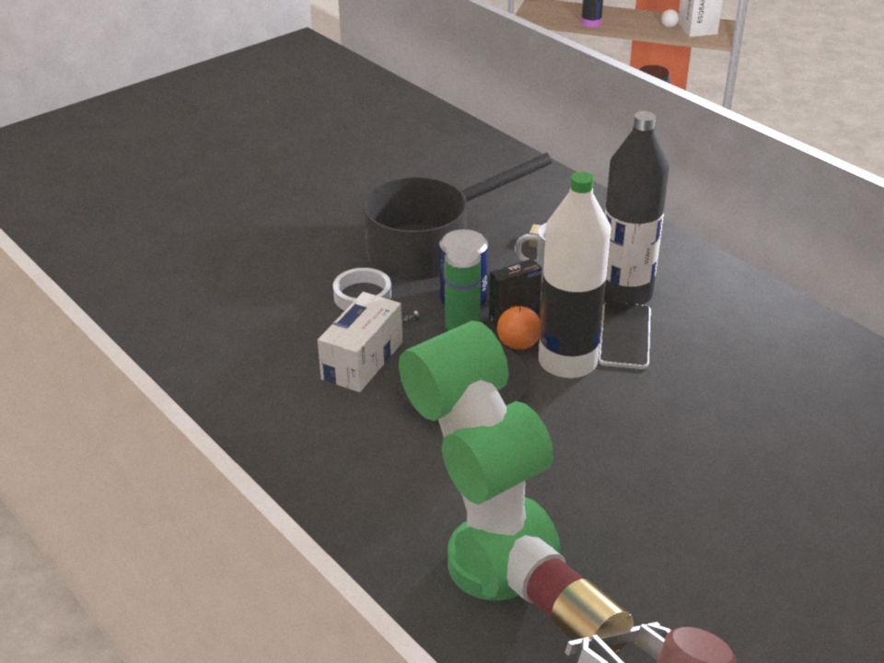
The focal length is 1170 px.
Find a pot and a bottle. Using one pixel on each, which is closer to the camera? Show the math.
Pot: at (424, 213), depth ≈ 201.1 cm
Bottle: at (635, 213), depth ≈ 173.3 cm
Compare the depths: 173.3 < 201.1
Closer: bottle
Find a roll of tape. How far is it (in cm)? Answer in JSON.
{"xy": [357, 278], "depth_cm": 188.9}
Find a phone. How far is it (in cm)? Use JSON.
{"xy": [625, 335], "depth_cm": 176.9}
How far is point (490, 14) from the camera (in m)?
2.341
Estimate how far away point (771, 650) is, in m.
1.326
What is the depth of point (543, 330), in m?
1.685
